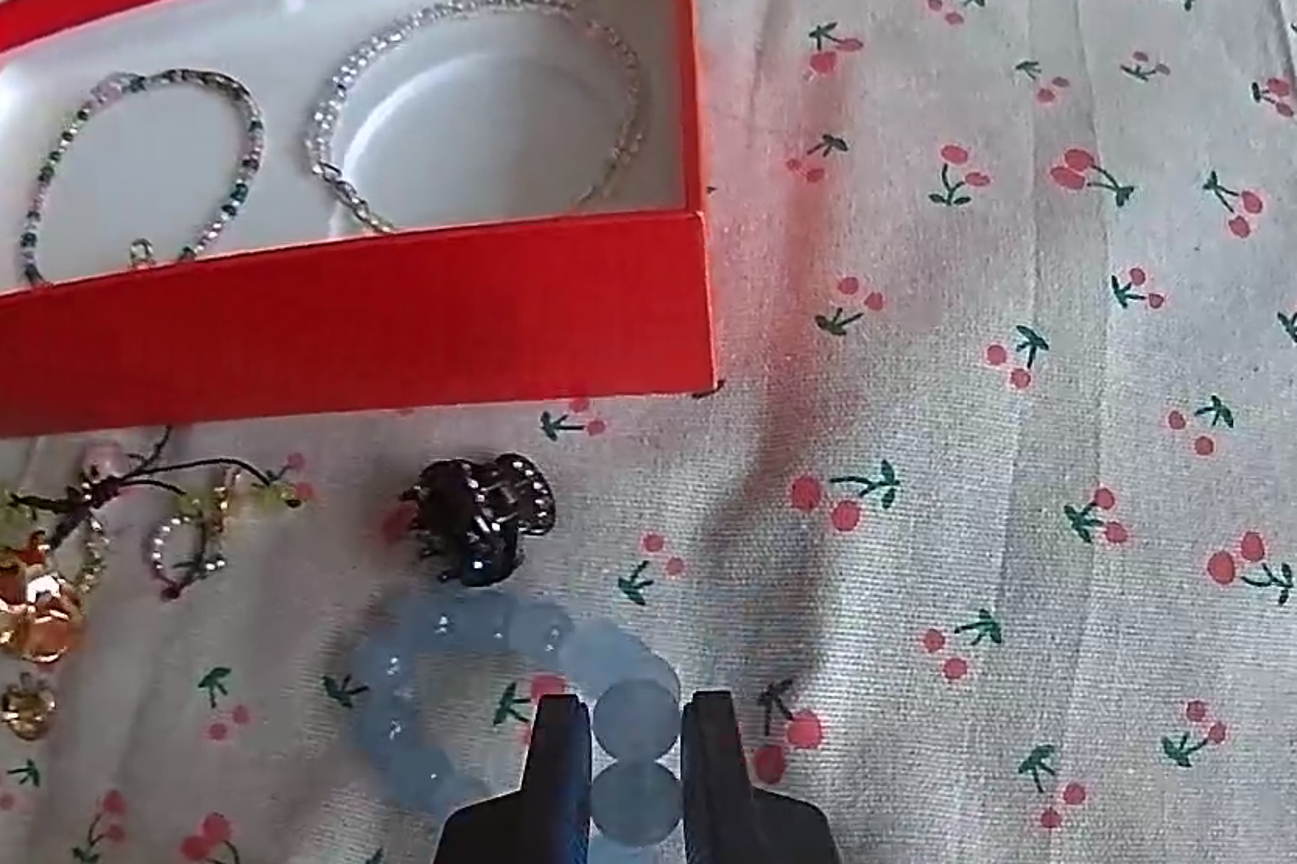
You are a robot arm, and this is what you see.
The red jewelry box seen at column 594, row 302 won't move. To reach it, does the dark charm go up or down in the image?
Answer: Up
Would the dark charm be too wide to fit between fingers spread 40 millimeters apart? Answer yes or no.
Answer: No
